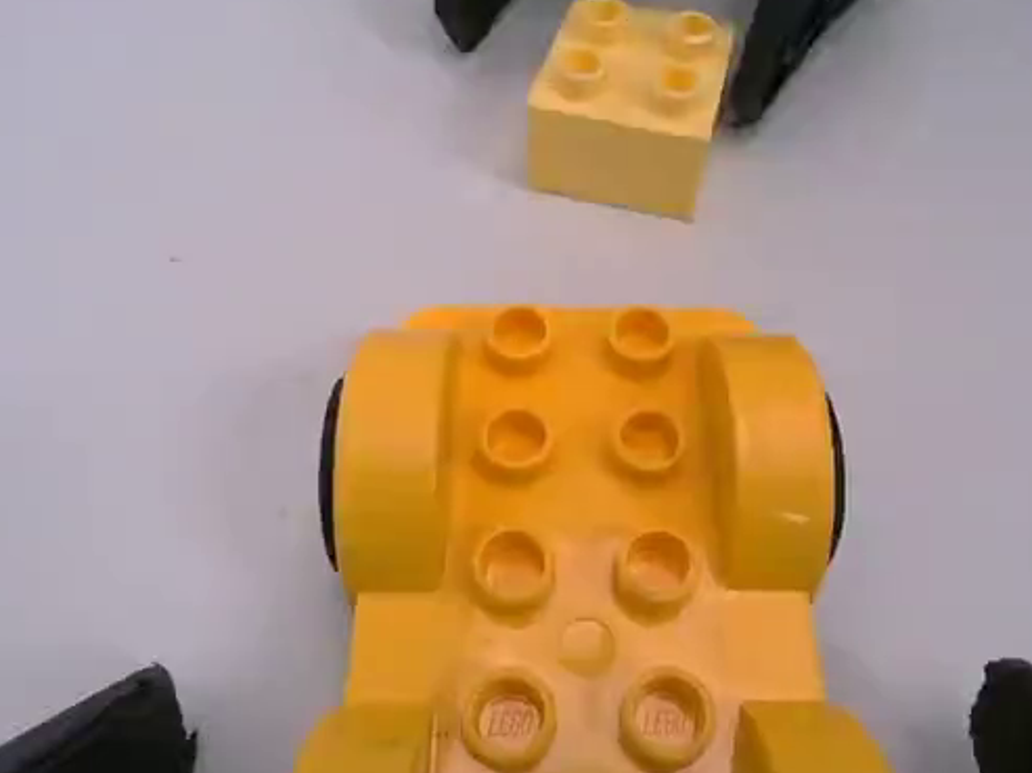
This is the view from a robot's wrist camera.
Let's figure out how wide the paler yellow two-by-two brick is. A rough figure will do. Tell me briefly.
About 3 cm across.
Please report the distance between the lens and the paler yellow two-by-two brick. A rough figure will do. Tell me briefly.
That's 14 cm.
